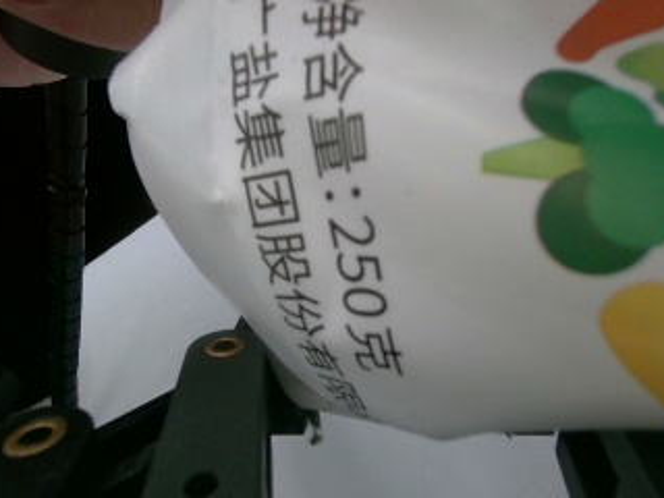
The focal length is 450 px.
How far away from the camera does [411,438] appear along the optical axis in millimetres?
174

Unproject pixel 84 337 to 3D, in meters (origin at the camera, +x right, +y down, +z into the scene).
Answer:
(-0.176, 0.063, 0.331)

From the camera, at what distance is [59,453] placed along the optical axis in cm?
6.4

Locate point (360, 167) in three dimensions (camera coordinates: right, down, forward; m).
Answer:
(0.003, -0.010, 0.053)

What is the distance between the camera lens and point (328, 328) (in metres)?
0.06

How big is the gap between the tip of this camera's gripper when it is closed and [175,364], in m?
0.20

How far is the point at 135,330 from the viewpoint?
307 mm

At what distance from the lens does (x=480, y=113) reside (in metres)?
0.05

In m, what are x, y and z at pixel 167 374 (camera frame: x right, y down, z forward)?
(-0.094, 0.072, 0.263)

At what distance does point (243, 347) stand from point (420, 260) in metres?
0.05

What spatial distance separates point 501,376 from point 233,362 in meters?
0.05

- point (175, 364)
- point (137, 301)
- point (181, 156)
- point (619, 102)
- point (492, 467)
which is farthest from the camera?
point (137, 301)

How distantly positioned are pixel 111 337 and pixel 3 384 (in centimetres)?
7.5

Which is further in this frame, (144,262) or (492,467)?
(144,262)

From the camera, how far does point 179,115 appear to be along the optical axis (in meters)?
0.07

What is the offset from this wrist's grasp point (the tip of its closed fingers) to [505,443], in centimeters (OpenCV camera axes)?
(4.7, 6.3, 4.6)

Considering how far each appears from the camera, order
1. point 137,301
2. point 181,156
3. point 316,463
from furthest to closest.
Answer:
point 137,301
point 316,463
point 181,156

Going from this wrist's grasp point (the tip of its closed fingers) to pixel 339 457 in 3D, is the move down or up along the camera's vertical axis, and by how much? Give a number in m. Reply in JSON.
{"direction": "down", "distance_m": 0.078}

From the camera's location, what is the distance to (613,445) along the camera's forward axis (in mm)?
60

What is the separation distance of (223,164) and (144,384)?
0.795 feet

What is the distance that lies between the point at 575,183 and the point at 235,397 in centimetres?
5.8

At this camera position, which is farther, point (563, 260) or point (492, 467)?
point (492, 467)

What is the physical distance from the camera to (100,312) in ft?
1.13

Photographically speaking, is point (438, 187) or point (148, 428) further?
point (148, 428)

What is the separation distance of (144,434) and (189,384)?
11 mm

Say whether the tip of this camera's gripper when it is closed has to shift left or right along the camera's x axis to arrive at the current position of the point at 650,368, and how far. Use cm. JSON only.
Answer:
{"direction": "right", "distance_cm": 1.8}

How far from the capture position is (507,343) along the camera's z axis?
2.00 inches
